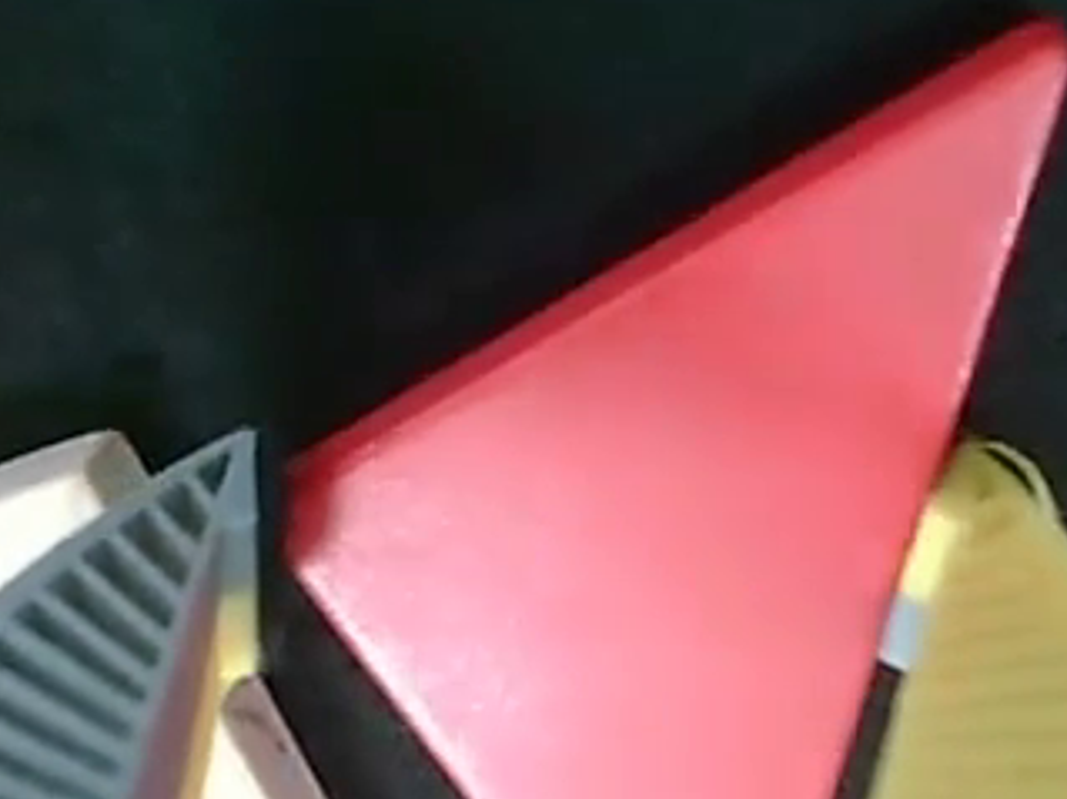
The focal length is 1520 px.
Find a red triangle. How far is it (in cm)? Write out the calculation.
Position in the image: (610, 553)
Edges: (402, 398), (898, 559)
Size in the image = √((898 - 402)² + (559 - 398)²) = 521 px
Actual size ≈ 3.9 cm
Distance from the camera = focal length · actual size / size in the image = 1520 · 3.9 / 521 = 11.4 cm
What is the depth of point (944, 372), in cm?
10.7
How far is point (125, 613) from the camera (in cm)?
10.1
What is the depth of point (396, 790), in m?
0.14
